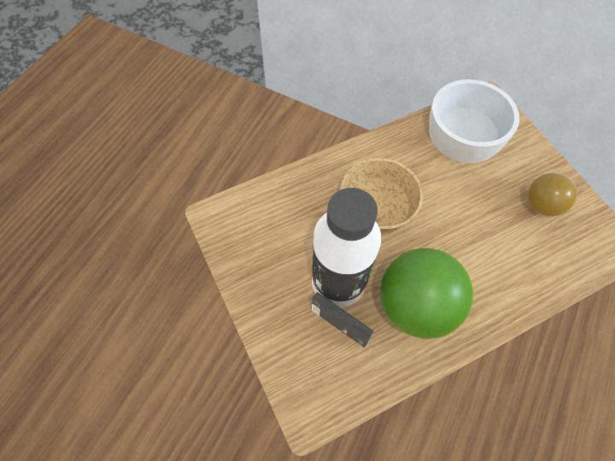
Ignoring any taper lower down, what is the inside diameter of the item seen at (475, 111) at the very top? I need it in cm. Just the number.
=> 7.0
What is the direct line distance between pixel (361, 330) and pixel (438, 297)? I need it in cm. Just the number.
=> 6.0
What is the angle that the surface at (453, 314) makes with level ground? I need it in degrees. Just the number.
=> 52
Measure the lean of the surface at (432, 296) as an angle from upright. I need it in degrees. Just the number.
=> 66
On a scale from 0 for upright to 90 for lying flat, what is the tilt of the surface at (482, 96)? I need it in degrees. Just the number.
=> 7
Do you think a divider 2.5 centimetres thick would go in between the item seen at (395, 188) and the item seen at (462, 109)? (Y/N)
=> Y
